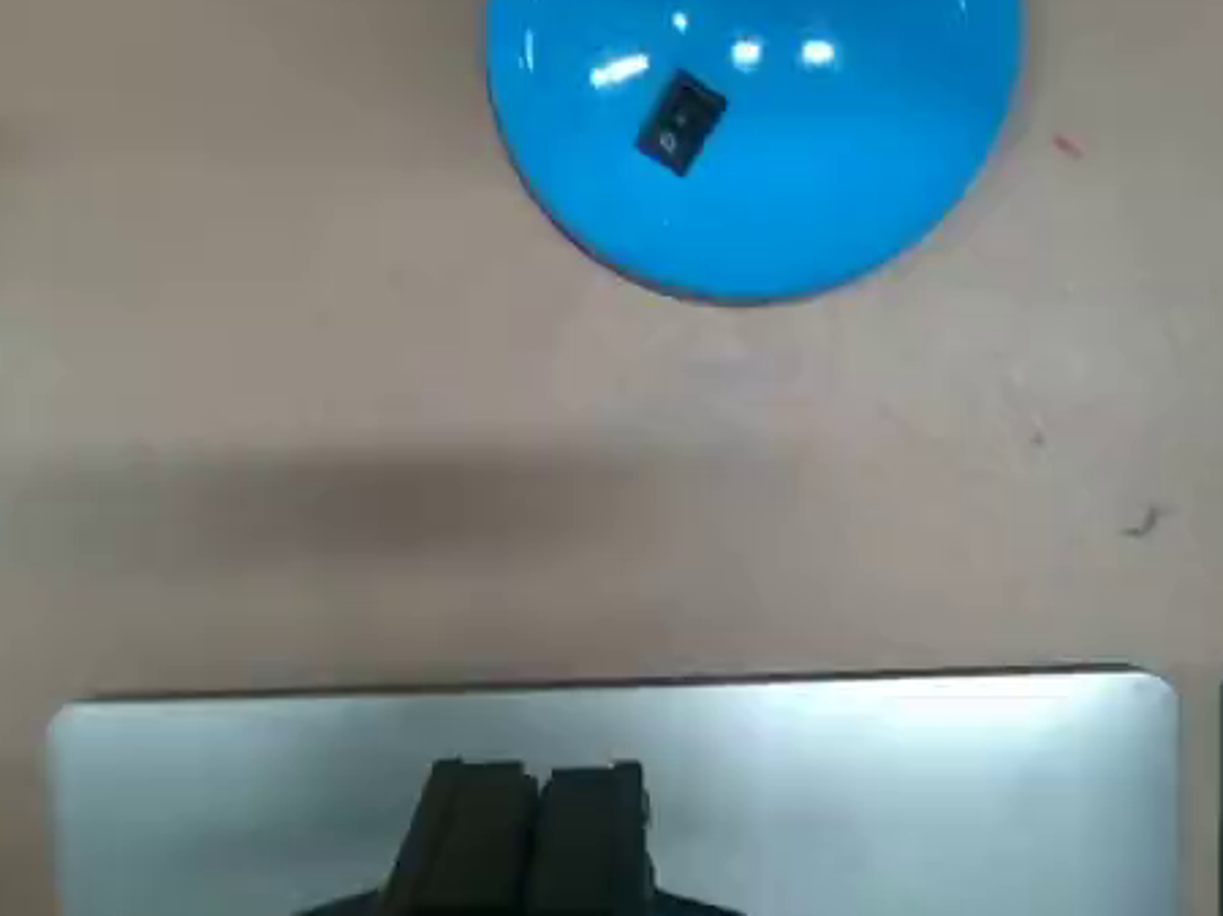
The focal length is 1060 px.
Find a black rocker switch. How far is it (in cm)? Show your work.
Pixel: (675, 123)
Edges: (658, 160), (703, 86)
Size in pixels = sqrt((703 - 658)**2 + (160 - 86)**2) = 87 px
True size ~ 2.0 cm
Depth = focal length * true size / size in pixels = 1060 * 2.0 / 87 = 24.4 cm
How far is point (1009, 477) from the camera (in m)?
0.28
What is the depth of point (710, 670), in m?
0.29
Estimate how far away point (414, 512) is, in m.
0.29
